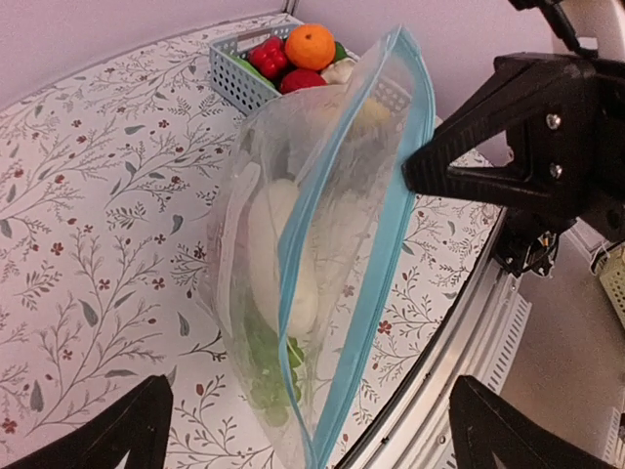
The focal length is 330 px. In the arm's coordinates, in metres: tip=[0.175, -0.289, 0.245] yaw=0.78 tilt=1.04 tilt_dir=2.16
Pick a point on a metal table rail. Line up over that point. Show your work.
Metal table rail: pixel (469, 322)
Spot straight below the gripper: (237, 408)
Error right in the picture ≈ 0.301 m
Error up in the picture ≈ 0.106 m
Picture right, in the arm's axes = (cos(yaw), sin(yaw)) = (cos(0.78), sin(0.78)) = (0.711, 0.703)
Picture up, in the arm's axes = (-sin(yaw), cos(yaw)) = (-0.703, 0.711)
Move = error right × picture right + error up × picture up = 0.301 × (0.711, 0.703) + 0.106 × (-0.703, 0.711) = (0.139, 0.287) m
Goal = tip + move = (0.175, -0.289) + (0.139, 0.287) = (0.314, -0.002) m
Length of the move = √(0.139² + 0.287²) = 0.319 m
Already lined up (within 0.02 m)? 0.319 ≥ 0.02, so no
